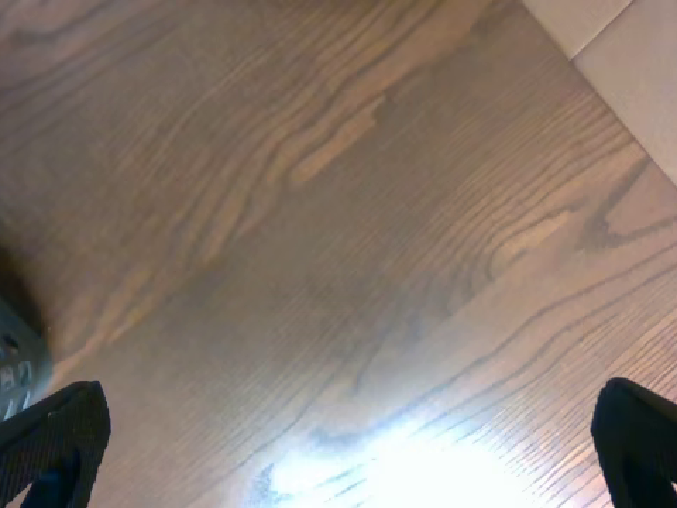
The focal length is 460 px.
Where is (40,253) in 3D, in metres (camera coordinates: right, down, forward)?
(-0.282, -0.001, 0.440)

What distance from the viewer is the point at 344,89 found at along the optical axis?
1.404ft

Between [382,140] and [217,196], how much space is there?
0.163 metres

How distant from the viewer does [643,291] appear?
0.413 meters

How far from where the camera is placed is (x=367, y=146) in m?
0.426

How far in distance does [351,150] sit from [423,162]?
6.8 cm

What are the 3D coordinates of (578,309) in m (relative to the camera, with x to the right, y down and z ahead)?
(0.223, 0.052, 0.415)

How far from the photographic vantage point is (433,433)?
420 millimetres

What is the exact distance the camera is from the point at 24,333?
414 millimetres

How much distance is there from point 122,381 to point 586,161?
0.480 metres

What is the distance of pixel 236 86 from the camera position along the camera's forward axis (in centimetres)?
43.3

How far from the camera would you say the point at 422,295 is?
42.2 cm

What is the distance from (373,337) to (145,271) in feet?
0.727

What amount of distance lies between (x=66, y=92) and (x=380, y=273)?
0.344 meters

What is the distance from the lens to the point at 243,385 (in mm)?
429

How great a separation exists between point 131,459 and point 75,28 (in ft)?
1.352

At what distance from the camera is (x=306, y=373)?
42.6cm

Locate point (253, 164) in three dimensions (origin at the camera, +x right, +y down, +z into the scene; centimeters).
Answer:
(-7.9, -8.4, 43.1)
